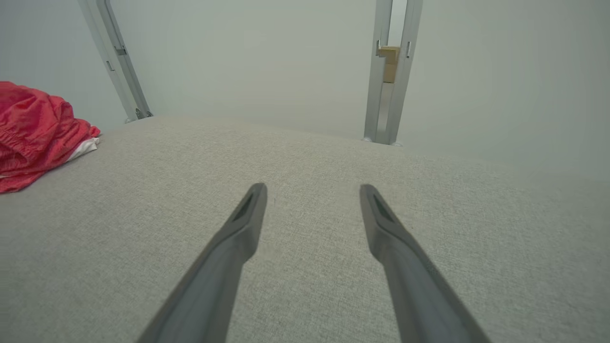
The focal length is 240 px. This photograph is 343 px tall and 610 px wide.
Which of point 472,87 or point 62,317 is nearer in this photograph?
point 62,317

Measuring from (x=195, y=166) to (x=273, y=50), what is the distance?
49.2 centimetres

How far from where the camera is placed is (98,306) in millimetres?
188

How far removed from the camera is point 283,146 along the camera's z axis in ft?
1.30

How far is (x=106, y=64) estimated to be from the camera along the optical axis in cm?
83.2

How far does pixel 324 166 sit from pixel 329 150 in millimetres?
57

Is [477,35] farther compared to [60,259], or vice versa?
[477,35]

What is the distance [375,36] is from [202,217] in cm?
57.6

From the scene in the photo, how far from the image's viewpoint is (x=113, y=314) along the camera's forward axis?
0.598 feet

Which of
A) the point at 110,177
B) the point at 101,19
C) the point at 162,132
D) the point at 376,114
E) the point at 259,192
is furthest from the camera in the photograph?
the point at 101,19

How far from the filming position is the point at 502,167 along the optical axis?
1.081 ft

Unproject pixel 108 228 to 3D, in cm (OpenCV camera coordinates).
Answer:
(-21.7, 6.4, 25.4)

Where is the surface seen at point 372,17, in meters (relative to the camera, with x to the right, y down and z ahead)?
(0.164, -0.369, 0.557)

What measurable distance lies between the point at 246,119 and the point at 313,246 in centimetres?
71.8

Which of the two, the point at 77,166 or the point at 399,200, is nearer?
the point at 399,200

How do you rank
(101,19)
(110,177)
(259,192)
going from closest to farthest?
(259,192) < (110,177) < (101,19)

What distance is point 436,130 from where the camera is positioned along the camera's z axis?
2.054ft

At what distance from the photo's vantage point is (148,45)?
848mm

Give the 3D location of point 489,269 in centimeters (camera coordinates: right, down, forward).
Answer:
(15.6, 8.3, 19.4)

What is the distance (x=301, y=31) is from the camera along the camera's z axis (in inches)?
24.87

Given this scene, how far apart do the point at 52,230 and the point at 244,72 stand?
2.103 feet

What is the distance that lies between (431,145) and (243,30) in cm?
63.6

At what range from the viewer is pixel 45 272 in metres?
0.22
